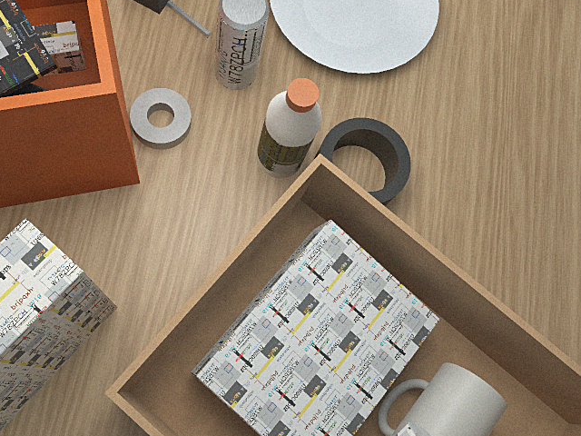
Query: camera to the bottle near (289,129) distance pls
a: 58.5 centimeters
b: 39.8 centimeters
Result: a: 58.5 centimeters
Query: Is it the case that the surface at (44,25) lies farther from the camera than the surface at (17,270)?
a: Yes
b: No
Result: a: Yes
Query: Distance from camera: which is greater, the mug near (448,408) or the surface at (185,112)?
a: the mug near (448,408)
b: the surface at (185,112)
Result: b: the surface at (185,112)
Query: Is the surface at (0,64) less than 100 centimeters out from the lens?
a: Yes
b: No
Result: a: Yes
